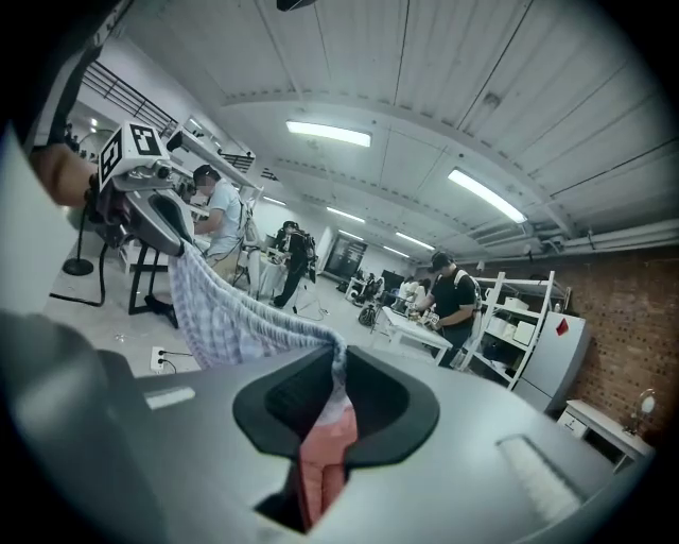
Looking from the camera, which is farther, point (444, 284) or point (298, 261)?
point (298, 261)

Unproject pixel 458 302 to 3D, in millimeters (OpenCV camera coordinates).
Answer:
(1159, 358, 1378)

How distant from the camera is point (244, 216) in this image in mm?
1204

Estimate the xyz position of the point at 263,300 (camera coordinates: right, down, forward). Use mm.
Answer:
(-1361, 575, 2534)

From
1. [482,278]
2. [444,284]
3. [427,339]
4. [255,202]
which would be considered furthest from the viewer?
[255,202]

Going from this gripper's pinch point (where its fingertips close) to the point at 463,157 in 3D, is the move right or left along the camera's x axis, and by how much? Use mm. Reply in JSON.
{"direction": "right", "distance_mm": 1484}

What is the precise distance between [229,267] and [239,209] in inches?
19.64

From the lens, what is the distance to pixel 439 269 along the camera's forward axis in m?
1.49

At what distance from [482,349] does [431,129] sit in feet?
10.38

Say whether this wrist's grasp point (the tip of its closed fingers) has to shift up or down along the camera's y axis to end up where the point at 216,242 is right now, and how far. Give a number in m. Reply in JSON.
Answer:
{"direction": "up", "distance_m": 0.249}

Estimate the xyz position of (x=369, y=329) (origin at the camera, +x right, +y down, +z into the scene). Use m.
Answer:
(0.576, 1.376, 3.306)

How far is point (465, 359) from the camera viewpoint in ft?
6.85

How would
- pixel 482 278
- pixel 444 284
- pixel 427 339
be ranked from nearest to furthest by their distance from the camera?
pixel 427 339 < pixel 444 284 < pixel 482 278

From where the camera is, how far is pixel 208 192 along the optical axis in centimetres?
100.2

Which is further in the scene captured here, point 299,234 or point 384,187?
point 384,187

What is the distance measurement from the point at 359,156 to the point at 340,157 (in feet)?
1.38

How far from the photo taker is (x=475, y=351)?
6.591ft

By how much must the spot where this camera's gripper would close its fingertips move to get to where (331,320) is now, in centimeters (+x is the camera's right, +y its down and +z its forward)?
(-22.1, 99.7, 291.0)

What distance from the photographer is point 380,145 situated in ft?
6.39

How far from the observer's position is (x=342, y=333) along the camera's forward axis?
8.605 ft

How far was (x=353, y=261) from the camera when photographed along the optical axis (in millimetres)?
5106

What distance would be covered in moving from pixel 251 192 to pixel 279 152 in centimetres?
114.0

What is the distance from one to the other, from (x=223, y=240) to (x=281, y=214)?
400.5cm

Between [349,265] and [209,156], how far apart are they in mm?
4389

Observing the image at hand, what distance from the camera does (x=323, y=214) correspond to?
493.5cm

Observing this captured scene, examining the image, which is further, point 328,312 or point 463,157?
point 328,312

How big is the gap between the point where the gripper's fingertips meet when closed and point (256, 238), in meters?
1.44
